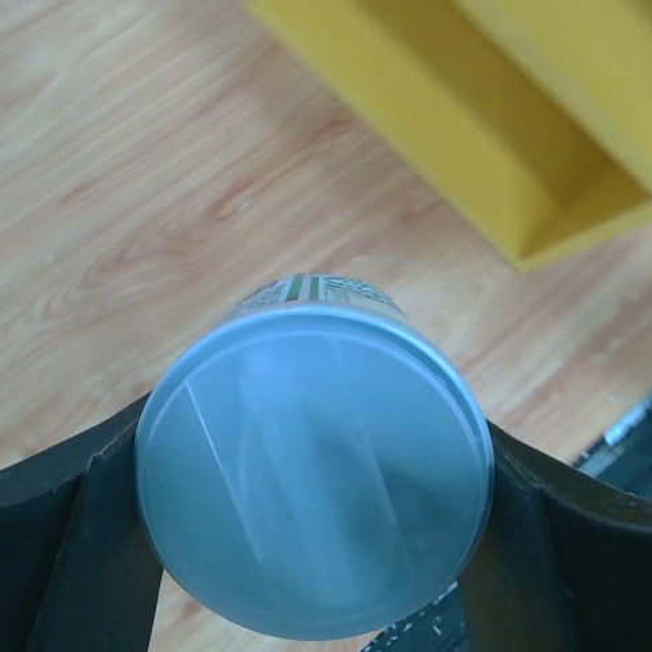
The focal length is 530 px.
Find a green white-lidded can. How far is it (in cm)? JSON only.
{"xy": [315, 447], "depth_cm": 9.3}
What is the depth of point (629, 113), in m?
0.289
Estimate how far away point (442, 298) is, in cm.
46.7
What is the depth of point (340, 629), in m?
0.102
